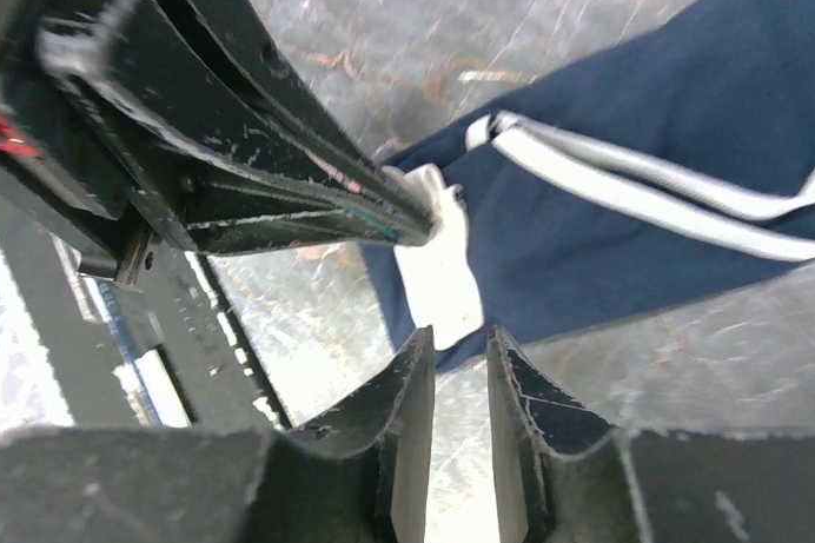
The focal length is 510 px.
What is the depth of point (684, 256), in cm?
17.4
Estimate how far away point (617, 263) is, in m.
0.18
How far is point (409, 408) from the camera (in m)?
0.09
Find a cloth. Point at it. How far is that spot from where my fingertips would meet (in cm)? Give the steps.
Where the fingertips would meet: pixel (460, 337), depth ≈ 15.0 cm
Cloth: pixel (730, 92), depth ≈ 16.9 cm
Ahead = object depth - fingertip depth = 16.9 - 15.0 = 1.9 cm
Right of the fingertips ≈ 9.0 cm
Down from the fingertips ≈ -7.9 cm
Distance = sqrt(ahead^2 + right^2 + down^2) = sqrt(1.9^2 + 9.0^2 + (-7.9)^2) = 12.1 cm
